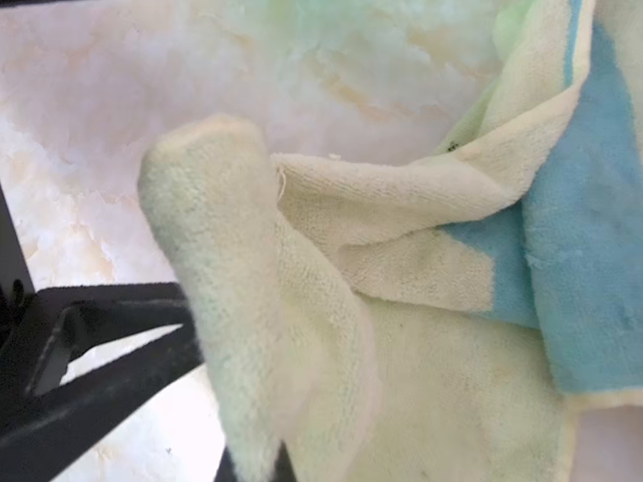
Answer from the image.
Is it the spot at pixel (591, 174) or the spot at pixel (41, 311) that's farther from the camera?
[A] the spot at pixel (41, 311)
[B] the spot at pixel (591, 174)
[B] the spot at pixel (591, 174)
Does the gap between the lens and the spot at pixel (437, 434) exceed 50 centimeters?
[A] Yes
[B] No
[B] No
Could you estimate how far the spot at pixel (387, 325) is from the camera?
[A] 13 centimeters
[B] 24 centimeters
[B] 24 centimeters
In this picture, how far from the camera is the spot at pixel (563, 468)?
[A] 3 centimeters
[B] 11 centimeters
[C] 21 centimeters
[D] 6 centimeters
[C] 21 centimeters
